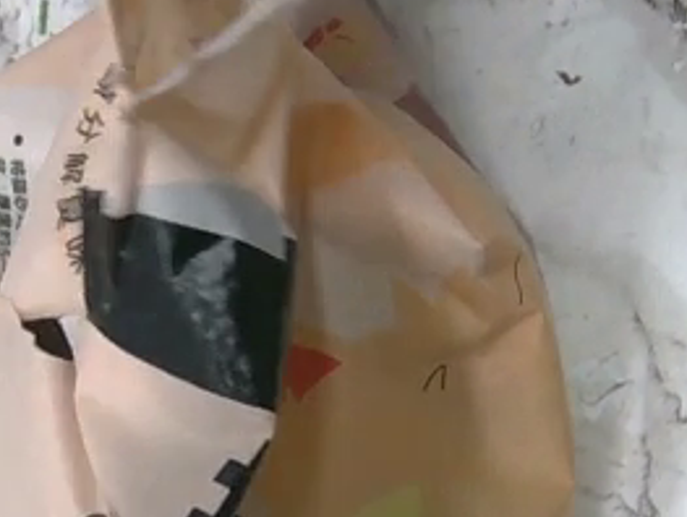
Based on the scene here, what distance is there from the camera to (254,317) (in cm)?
12.4

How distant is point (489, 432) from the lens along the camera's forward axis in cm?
17.7

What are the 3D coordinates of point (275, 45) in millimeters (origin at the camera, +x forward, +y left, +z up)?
(142, 9, 28)

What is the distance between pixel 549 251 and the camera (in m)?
0.24

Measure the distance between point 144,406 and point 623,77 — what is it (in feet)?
0.48

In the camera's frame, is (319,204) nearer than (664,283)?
Yes

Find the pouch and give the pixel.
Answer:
(408,348)

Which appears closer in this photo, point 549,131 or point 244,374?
point 244,374

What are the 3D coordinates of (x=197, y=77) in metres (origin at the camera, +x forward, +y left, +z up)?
(0.132, 0.019, 0.023)

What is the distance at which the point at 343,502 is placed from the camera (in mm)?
160

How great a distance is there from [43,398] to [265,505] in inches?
1.44

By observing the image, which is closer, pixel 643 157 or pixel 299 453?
pixel 299 453

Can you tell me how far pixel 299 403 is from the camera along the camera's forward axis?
6.12 inches

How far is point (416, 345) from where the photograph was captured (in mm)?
170

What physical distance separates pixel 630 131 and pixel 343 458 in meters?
0.11

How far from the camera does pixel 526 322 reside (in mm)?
181

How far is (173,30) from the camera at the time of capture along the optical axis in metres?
0.13

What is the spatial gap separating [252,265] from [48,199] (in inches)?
1.58
